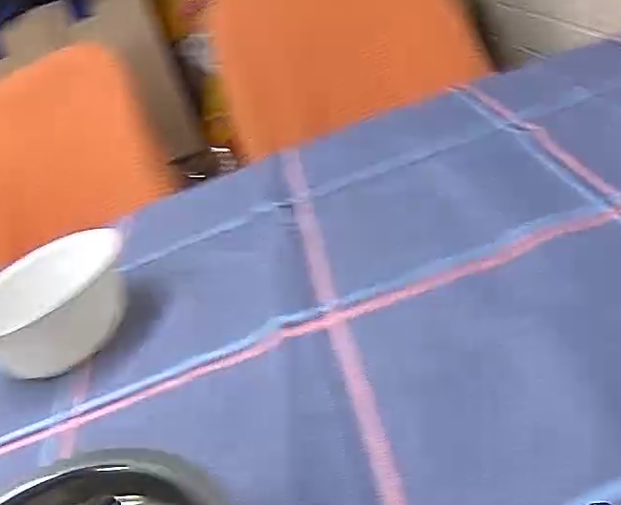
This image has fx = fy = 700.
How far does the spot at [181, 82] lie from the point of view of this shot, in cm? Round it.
130 centimeters.

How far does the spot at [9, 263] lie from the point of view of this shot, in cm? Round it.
101 centimeters.

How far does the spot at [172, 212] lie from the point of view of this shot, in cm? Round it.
56 centimeters.

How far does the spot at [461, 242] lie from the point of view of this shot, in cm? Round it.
36 centimeters.

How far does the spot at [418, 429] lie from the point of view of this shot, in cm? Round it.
25 centimeters.

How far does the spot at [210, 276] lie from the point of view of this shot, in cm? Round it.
43 centimeters.

